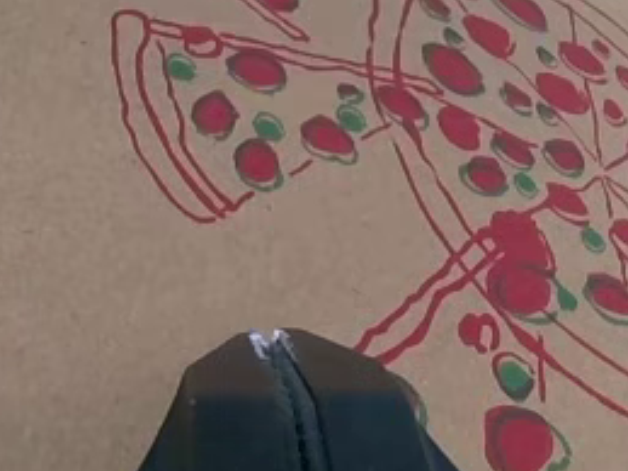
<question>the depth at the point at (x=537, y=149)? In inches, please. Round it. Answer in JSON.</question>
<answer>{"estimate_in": 6}</answer>
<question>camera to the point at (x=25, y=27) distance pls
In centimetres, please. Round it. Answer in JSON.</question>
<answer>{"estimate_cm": 11}</answer>
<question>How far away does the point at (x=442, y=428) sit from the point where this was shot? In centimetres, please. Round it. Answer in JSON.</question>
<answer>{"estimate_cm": 11}</answer>
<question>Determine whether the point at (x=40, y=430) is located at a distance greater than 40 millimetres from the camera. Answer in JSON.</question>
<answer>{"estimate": true}</answer>
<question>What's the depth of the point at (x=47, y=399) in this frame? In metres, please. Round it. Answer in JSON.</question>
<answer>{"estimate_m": 0.09}</answer>
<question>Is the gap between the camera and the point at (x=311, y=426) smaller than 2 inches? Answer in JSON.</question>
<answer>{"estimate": false}</answer>
